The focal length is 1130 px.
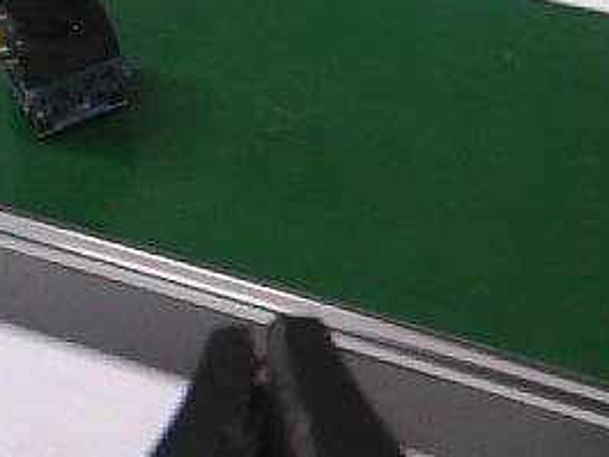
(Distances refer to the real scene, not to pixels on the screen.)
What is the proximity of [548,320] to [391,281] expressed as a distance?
0.146ft

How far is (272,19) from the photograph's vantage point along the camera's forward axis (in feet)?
1.300

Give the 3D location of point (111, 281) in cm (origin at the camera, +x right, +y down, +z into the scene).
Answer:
(-6.1, 1.6, 35.7)

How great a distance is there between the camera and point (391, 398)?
35.0 centimetres

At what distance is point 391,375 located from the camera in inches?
13.33

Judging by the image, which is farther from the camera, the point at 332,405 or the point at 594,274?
the point at 594,274

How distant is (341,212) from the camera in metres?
0.347

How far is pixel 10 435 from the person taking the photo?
380 millimetres

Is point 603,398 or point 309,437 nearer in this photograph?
point 309,437

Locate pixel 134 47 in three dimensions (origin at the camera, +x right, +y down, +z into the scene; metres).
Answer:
(-0.059, -0.063, 0.388)

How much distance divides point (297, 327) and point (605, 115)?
0.915 feet

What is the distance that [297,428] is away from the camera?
92mm

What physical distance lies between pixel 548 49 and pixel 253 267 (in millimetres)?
134

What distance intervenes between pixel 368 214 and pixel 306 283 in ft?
0.103

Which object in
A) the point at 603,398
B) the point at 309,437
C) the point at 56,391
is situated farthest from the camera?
the point at 56,391

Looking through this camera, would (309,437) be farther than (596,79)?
No

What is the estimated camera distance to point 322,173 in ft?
1.167

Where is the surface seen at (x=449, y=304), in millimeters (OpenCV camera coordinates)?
(41, 21, 328)

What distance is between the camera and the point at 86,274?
0.358m

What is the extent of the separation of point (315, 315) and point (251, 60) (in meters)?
0.100

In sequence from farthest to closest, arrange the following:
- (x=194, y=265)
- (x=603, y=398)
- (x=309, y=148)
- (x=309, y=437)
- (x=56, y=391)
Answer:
(x=56, y=391), (x=309, y=148), (x=194, y=265), (x=603, y=398), (x=309, y=437)

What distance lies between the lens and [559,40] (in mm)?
391

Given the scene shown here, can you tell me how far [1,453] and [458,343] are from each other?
157mm
